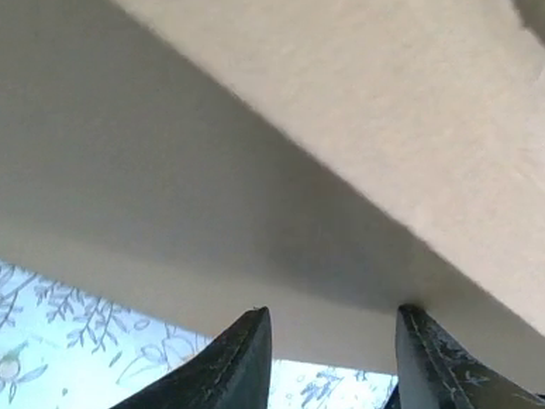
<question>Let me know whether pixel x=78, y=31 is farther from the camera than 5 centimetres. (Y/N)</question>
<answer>Y.</answer>
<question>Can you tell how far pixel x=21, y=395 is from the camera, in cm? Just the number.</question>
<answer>22.8</answer>
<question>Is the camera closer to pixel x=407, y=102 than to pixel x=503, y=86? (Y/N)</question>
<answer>Y.</answer>
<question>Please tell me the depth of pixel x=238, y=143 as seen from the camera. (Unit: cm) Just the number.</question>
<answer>9.6</answer>
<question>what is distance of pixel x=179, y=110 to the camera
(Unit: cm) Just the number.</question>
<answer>9.2</answer>
